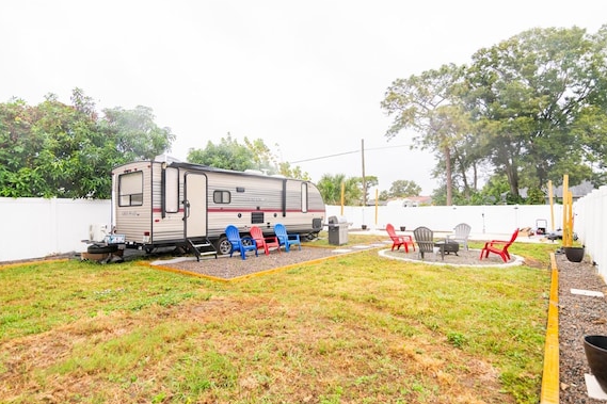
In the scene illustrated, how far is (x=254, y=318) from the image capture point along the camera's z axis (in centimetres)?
438

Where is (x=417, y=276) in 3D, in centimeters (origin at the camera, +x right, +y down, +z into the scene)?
(253, 166, 687)

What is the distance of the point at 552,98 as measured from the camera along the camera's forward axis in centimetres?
2468

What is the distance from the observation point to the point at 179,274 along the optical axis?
763cm

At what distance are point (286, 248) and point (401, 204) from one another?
19683 mm

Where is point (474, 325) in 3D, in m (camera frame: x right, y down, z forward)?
(2.23, 1.62, 4.00)

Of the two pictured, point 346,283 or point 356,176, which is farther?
point 356,176

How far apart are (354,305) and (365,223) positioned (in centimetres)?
1996

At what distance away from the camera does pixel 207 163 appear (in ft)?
57.3

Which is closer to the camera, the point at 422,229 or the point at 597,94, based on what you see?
the point at 422,229

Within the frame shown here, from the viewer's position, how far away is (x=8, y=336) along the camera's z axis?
397 centimetres

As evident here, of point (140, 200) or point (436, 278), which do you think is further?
point (140, 200)

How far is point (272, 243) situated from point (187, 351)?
8356 mm

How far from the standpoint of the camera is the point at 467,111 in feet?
87.6

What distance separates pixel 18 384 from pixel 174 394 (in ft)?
4.94

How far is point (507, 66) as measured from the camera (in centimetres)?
2611

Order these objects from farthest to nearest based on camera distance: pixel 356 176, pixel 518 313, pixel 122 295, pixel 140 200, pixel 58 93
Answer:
pixel 356 176, pixel 58 93, pixel 140 200, pixel 122 295, pixel 518 313

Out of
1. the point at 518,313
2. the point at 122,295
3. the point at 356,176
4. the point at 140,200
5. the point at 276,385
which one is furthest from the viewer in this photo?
the point at 356,176

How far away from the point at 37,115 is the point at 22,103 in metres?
0.58

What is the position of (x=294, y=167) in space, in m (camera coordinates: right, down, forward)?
(-0.88, -3.60, 33.69)

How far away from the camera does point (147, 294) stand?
19.1 feet

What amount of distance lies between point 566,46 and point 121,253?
104 ft

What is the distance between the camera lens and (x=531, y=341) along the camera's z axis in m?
3.46
